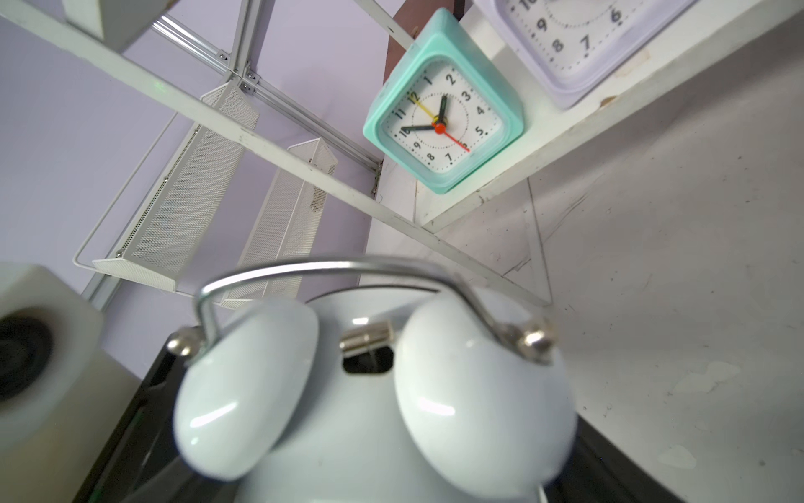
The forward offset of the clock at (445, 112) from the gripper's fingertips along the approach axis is 9.1 cm.
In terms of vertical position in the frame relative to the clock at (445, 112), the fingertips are further down.
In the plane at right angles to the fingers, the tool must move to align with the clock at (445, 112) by 2.3 cm right and 8.0 cm up.
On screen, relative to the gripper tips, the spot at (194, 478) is lower.
